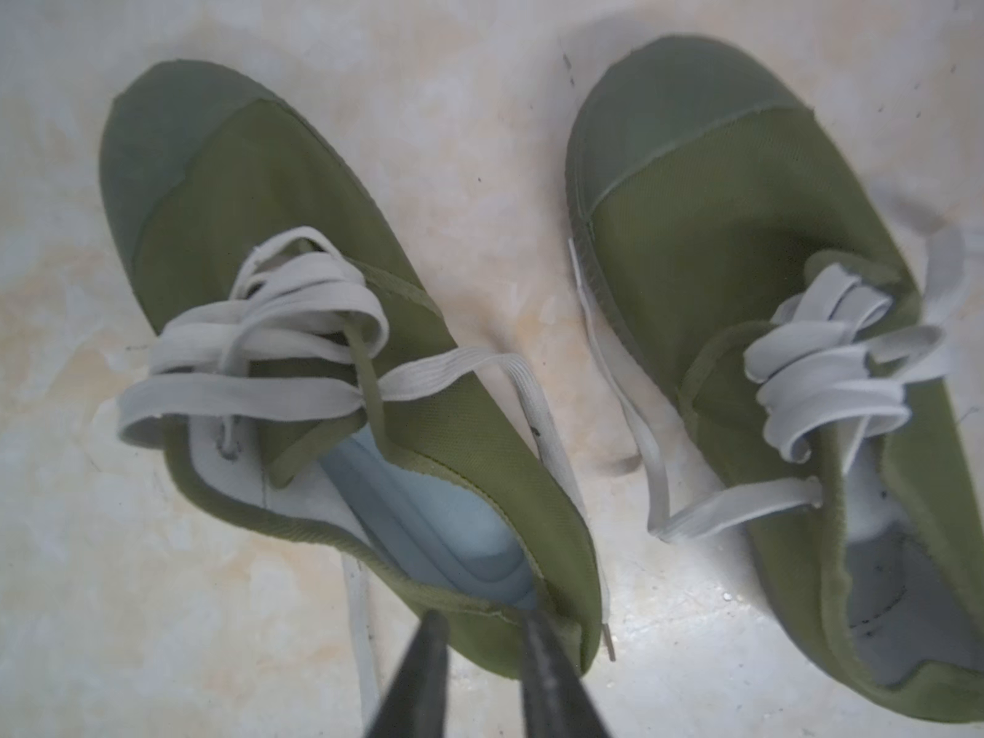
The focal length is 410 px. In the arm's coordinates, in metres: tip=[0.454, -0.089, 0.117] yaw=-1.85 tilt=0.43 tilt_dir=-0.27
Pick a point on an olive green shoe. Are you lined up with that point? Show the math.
Olive green shoe: pixel (751, 285)
Going straight down, the gripper lands at: (469, 518)
Error right in the image ≈ 0.099 m
Error up in the image ≈ 0.080 m
Image right, in the arm's axes = (cos(yaw), sin(yaw)) = (cos(-1.85), sin(-1.85)) = (-0.276, -0.961)
Image up, in the arm's axes = (-sin(yaw), cos(yaw)) = (0.961, -0.276)
Move = error right × image right + error up × image up = 0.099 × (-0.276, -0.961) + 0.080 × (0.961, -0.276) = (0.050, -0.117) m
New position = tip + move = (0.454, -0.089) + (0.050, -0.117) = (0.504, -0.206) m
Distance to move = √(0.050² + (-0.117)²) = 0.127 m
Lined up (within 0.02 m)? 0.127 ≥ 0.02, so no
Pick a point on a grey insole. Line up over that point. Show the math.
Grey insole: pixel (488, 567)
Going straight down, the gripper lands at: (469, 518)
Error right in the image ≈ 0.007 m
Error up in the image ≈ -0.019 m
Image right, in the arm's axes = (cos(yaw), sin(yaw)) = (cos(-1.85), sin(-1.85)) = (-0.276, -0.961)
Image up, in the arm's axes = (-sin(yaw), cos(yaw)) = (0.961, -0.276)
Move = error right × image right + error up × image up = 0.007 × (-0.276, -0.961) + (-0.019) × (0.961, -0.276) = (-0.020, -0.001) m
New position = tip + move = (0.454, -0.089) + (-0.020, -0.001) = (0.434, -0.090) m
Distance to move = √((-0.020)² + (-0.001)²) = 0.02002 m
Already lined up (within 0.02 m)? 0.02002 ≥ 0.02, so no
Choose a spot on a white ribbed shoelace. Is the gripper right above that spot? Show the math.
White ribbed shoelace: pixel (292, 296)
Going straight down, the gripper lands at: (469, 518)
Error right in the image ≈ -0.047 m
Error up in the image ≈ 0.072 m
Image right, in the arm's axes = (cos(yaw), sin(yaw)) = (cos(-1.85), sin(-1.85)) = (-0.276, -0.961)
Image up, in the arm's axes = (-sin(yaw), cos(yaw)) = (0.961, -0.276)
Move = error right × image right + error up × image up = -0.047 × (-0.276, -0.961) + 0.072 × (0.961, -0.276) = (0.082, 0.025) m
New position = tip + move = (0.454, -0.089) + (0.082, 0.025) = (0.536, -0.064) m
Distance to move = √(0.082² + 0.025²) = 0.086 m
Lined up (within 0.02 m)? 0.086 ≥ 0.02, so no
